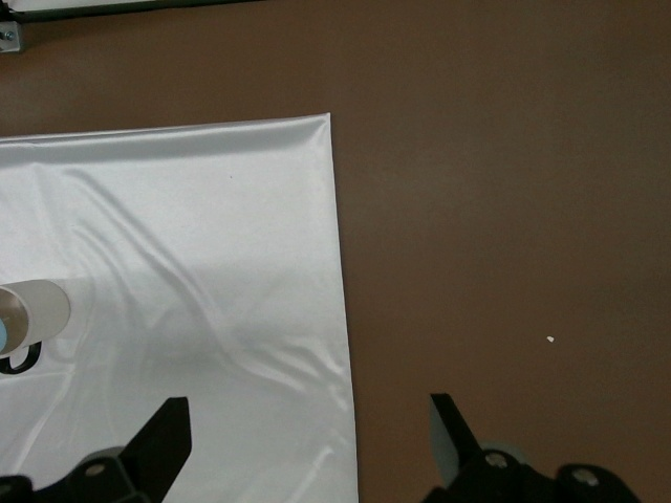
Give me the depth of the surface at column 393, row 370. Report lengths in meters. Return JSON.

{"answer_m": 0.598}

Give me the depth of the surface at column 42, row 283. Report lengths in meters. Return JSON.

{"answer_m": 0.565}

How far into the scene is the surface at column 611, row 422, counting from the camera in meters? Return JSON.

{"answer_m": 0.603}

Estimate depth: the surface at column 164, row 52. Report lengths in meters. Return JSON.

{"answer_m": 0.568}

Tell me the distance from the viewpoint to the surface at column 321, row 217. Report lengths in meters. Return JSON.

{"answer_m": 0.582}

